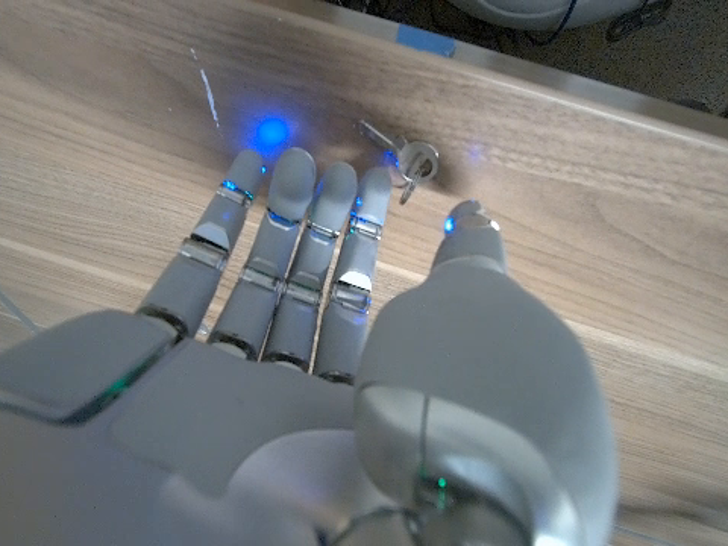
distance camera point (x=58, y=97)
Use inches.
It's 6.8 in away.
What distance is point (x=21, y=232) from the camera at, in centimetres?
About 27.2 cm.
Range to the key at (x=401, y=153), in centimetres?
It's roughly 15.7 cm from the lens.
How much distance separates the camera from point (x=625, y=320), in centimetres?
I'd say 20.5 cm.
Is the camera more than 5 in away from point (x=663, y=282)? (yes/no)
Yes
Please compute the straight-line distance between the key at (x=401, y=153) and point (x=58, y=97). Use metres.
I get 0.185 m.
